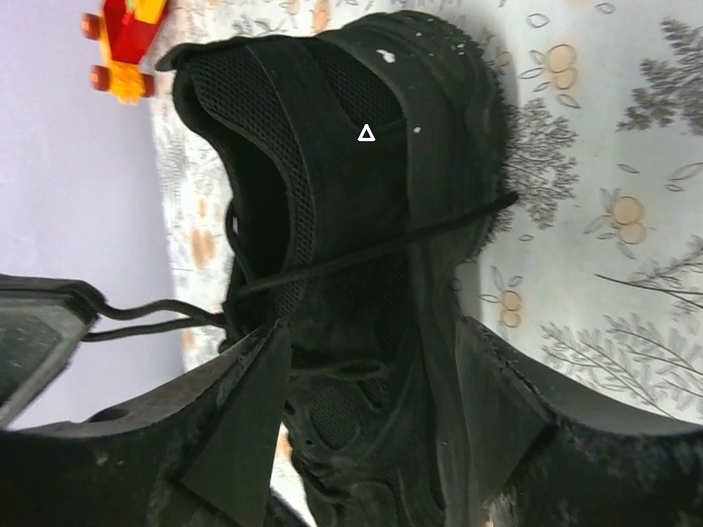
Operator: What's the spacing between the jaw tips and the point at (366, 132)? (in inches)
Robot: I estimate 2.5 inches.
